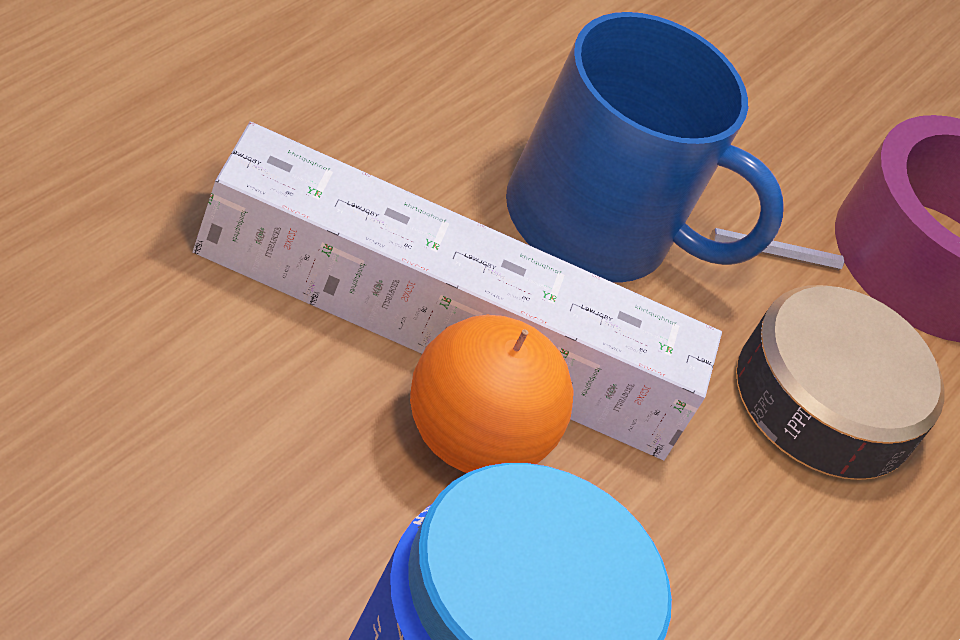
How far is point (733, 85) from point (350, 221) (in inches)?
7.27

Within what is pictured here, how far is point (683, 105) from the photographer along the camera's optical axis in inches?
34.27

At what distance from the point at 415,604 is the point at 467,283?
0.215 meters

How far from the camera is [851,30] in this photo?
1049mm

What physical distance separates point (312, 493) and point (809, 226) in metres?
0.314

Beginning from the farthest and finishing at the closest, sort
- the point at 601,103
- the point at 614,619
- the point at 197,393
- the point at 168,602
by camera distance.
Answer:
the point at 601,103, the point at 197,393, the point at 168,602, the point at 614,619

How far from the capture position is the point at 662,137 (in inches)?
31.40

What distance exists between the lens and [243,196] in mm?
766

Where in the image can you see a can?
(840, 382)

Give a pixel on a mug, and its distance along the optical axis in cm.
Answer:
(626, 170), 81.2 cm

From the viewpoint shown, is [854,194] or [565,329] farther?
[854,194]

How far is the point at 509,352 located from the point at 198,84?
217mm

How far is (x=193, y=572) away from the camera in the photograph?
697 millimetres

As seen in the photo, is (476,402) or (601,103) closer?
(476,402)

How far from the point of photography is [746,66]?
99.8 centimetres

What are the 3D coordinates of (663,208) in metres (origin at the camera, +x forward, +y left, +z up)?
(0.831, -0.078, 0.047)

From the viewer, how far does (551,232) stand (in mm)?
849

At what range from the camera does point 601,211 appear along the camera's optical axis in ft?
2.724

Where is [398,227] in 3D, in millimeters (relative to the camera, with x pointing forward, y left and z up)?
(778, 32, 37)
